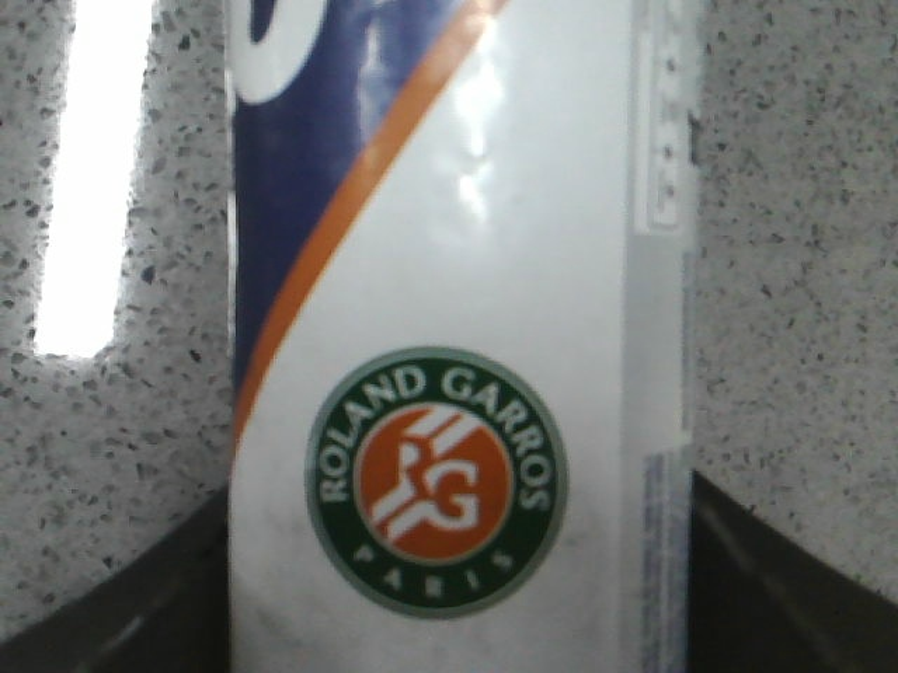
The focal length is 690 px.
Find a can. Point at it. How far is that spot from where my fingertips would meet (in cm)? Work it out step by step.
Where the fingertips would meet: at (462, 509), depth ~ 11.7 cm
Can: at (437, 281), depth ~ 7.1 cm
Forward = object depth - fingertip depth = 7.1 - 11.7 = -4.6 cm
Right of the fingertips ~ -0.4 cm
Down from the fingertips ~ -3.6 cm
Total distance = sqrt(forward**2 + right**2 + down**2) = sqrt((-4.6)**2 + (-0.4)**2 + (-3.6)**2) = 5.9 cm
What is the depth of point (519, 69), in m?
0.068
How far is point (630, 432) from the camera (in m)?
0.075
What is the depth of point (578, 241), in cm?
7.0
